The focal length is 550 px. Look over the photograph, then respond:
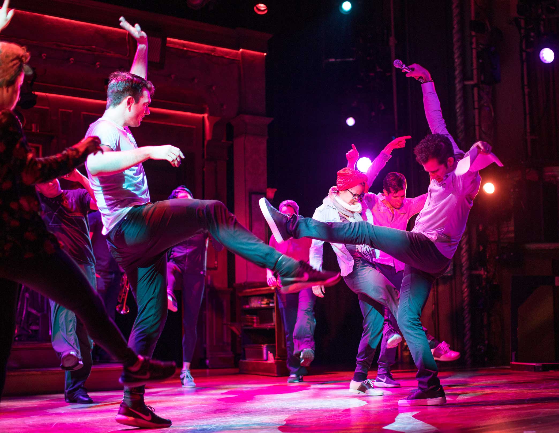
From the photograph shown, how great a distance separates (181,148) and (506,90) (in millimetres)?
5278

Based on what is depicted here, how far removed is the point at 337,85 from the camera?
9047mm

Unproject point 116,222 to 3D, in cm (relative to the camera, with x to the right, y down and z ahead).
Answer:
(-82, 3, 278)

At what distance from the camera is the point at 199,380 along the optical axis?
20.9 feet

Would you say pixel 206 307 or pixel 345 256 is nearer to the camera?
pixel 345 256

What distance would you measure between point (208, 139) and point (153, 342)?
20.4ft

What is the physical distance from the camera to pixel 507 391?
4.16 meters

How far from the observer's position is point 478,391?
4297mm

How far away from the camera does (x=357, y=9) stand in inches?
354

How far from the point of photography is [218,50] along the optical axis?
344 inches

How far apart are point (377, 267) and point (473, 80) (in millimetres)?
4475

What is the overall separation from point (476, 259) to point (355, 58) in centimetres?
346

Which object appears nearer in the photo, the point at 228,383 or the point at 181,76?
the point at 228,383

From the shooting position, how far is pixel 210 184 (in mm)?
8773

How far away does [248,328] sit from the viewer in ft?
24.5

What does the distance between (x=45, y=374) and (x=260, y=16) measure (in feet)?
20.3

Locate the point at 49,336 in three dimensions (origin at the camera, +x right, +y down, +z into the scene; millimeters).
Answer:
(-2944, 1540, 7051)

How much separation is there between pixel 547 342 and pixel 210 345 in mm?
4422

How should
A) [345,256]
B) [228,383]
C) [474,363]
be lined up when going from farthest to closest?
[474,363]
[228,383]
[345,256]

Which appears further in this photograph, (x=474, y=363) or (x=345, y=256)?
(x=474, y=363)

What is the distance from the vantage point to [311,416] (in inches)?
126

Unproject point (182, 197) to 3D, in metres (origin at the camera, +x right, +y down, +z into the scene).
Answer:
(-0.98, -0.19, 5.58)

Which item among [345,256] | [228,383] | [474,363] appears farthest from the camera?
[474,363]
